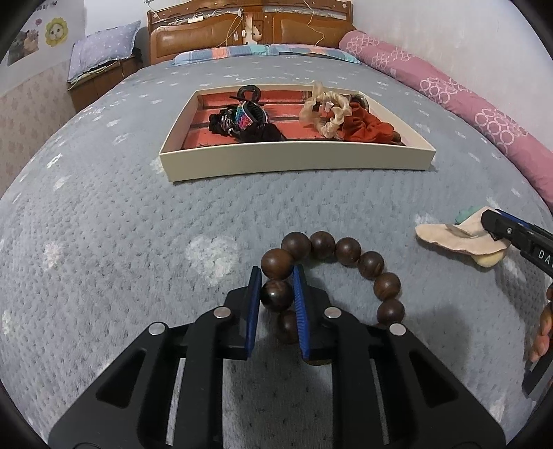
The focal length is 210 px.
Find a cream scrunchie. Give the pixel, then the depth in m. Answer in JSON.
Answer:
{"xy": [323, 110], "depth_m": 0.258}

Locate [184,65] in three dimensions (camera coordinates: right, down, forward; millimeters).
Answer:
(-534, -902, 914)

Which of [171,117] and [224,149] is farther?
[171,117]

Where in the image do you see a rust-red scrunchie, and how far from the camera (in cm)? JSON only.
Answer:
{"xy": [363, 125], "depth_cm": 24.8}

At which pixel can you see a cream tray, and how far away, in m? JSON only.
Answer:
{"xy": [297, 162], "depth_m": 0.204}

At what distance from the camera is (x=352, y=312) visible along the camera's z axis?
0.12 metres

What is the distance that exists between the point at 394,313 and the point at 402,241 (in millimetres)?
74

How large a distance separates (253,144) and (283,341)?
15.6 centimetres

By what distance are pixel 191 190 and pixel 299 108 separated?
0.25m

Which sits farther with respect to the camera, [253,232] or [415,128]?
[415,128]

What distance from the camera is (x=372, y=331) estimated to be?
6.8 cm

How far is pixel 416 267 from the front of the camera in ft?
0.47

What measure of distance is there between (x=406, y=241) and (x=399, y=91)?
0.77m

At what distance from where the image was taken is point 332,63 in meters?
0.93

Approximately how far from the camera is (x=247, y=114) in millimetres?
222

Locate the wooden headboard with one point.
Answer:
(245, 27)

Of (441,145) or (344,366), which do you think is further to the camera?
(441,145)

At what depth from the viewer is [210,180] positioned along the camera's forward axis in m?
0.20

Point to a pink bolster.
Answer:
[466, 100]

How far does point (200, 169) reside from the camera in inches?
7.59

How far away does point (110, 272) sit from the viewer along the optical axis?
0.13 metres

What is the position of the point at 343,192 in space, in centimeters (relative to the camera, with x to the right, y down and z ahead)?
(6.3, -2.7, 19.6)
